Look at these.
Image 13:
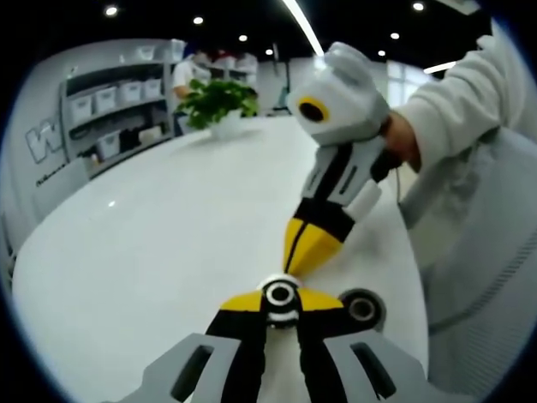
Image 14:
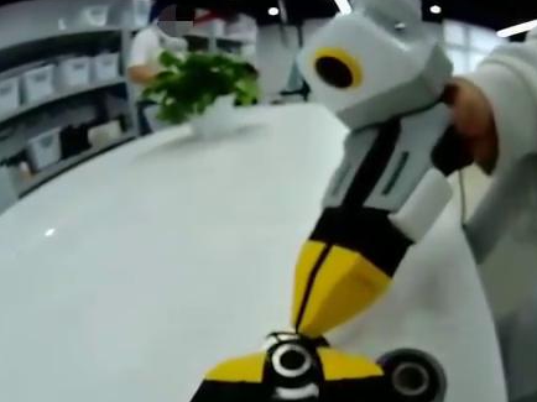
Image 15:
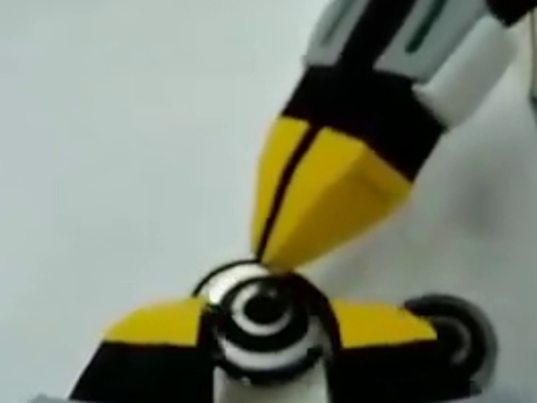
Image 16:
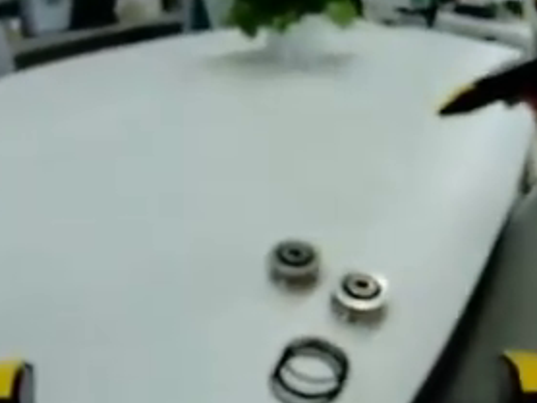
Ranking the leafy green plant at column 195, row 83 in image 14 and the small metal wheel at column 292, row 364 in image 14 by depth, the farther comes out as the leafy green plant.
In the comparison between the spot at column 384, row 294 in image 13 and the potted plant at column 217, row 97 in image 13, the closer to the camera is the spot at column 384, row 294 in image 13.
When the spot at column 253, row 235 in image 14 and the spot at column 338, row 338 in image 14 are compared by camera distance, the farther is the spot at column 253, row 235 in image 14.
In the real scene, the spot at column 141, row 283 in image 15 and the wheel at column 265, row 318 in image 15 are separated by 0.059 m, point to point.
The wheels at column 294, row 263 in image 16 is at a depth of 0.312 m.
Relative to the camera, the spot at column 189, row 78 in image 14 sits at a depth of 0.668 m.
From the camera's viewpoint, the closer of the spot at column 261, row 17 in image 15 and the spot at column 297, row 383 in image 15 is the spot at column 297, row 383 in image 15.
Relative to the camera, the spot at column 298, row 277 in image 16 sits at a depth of 0.306 m.
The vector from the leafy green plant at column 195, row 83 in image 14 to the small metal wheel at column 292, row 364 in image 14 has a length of 0.740 m.
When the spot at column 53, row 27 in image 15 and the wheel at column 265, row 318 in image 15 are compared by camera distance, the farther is the spot at column 53, row 27 in image 15.
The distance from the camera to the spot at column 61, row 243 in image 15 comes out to 0.184 m.
